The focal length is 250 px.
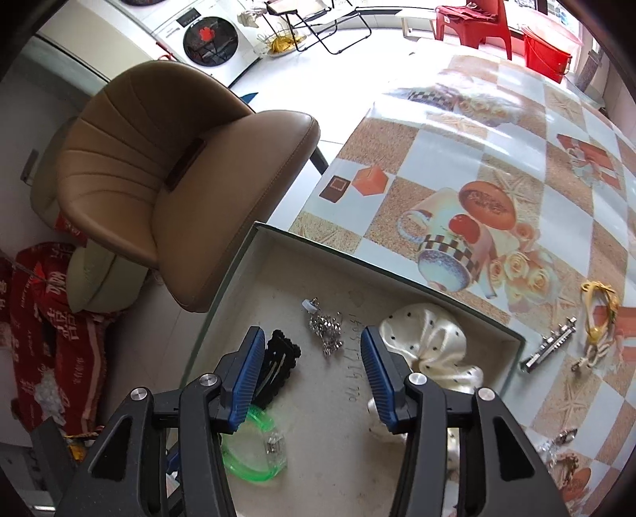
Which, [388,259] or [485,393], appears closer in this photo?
[485,393]

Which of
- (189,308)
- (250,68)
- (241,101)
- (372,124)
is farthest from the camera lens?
(250,68)

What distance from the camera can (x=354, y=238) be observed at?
192 mm

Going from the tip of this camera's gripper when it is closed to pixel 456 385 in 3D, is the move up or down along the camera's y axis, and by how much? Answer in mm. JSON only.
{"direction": "down", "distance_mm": 29}

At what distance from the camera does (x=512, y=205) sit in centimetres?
14.3

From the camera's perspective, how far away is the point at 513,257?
13.7 centimetres

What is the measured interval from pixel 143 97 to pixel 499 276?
82.1 centimetres

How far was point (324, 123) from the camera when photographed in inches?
40.12

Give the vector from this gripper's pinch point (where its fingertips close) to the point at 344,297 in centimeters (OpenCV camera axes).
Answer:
(2.3, -1.8, 4.8)

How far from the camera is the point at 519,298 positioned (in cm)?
12.9

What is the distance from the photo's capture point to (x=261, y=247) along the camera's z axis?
0.200m

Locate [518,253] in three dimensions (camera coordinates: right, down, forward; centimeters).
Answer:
(15.7, -1.4, 13.6)

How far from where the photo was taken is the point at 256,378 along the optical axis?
9.7 cm

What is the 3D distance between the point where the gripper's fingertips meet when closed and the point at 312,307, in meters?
0.047

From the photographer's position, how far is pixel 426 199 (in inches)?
6.92

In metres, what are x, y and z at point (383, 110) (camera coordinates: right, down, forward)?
(0.077, -0.172, 0.211)

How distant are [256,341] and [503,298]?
16.5 cm

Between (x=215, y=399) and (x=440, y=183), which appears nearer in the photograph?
(x=215, y=399)

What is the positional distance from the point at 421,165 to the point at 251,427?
10.71 inches

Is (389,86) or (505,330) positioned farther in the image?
(389,86)

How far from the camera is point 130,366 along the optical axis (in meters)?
1.164

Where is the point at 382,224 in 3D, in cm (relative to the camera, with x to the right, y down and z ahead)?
(5.6, -3.7, 18.6)

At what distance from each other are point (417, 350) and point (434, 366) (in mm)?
14

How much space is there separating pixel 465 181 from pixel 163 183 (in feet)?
2.427

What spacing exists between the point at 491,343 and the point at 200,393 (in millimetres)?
162

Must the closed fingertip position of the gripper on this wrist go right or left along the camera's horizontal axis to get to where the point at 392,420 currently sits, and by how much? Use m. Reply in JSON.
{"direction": "right", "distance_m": 0.024}

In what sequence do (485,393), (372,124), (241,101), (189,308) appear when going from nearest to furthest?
1. (485,393)
2. (372,124)
3. (189,308)
4. (241,101)
